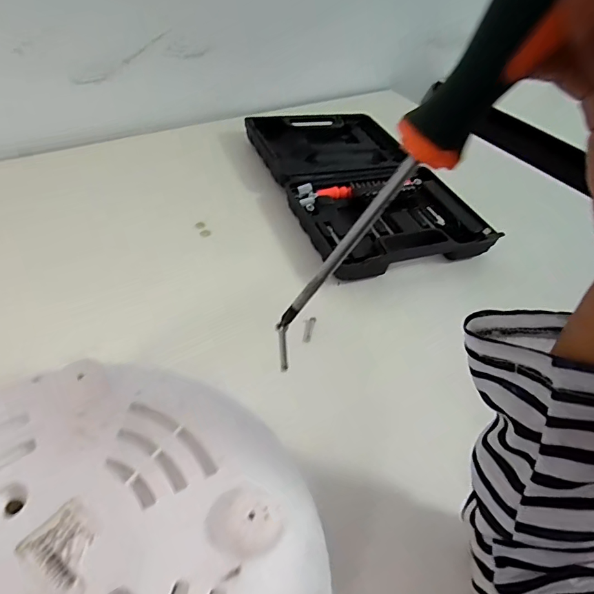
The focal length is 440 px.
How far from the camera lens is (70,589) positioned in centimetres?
15.9

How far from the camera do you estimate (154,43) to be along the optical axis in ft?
1.95

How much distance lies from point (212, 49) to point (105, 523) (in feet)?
2.11

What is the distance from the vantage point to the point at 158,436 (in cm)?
20.2

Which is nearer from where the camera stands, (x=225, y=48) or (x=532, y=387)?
(x=532, y=387)

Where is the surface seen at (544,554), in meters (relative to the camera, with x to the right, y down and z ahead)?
(0.125, 0.130, 0.221)

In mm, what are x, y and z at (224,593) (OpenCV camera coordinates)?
(-27, 112, 164)

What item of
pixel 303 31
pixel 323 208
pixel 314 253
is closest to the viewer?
pixel 314 253

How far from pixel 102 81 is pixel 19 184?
0.573 ft

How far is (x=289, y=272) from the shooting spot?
469 millimetres

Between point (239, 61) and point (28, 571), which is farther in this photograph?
point (239, 61)

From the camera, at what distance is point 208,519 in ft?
0.58

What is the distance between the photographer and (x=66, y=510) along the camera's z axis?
17.7 cm

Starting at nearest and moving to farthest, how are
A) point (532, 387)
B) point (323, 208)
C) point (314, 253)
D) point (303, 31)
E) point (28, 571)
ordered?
1. point (28, 571)
2. point (532, 387)
3. point (314, 253)
4. point (323, 208)
5. point (303, 31)

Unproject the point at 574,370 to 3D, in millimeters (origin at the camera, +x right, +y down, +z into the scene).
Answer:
(116, 30, 181)

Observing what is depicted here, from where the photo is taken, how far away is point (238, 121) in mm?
691

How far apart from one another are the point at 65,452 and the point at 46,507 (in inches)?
0.87

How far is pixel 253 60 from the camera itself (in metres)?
0.65

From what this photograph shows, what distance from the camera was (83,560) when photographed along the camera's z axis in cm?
16.5

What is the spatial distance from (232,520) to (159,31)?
627 mm

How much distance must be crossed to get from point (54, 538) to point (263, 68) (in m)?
0.65

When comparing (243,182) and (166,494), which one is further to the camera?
(243,182)

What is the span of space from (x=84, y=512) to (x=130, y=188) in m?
0.51
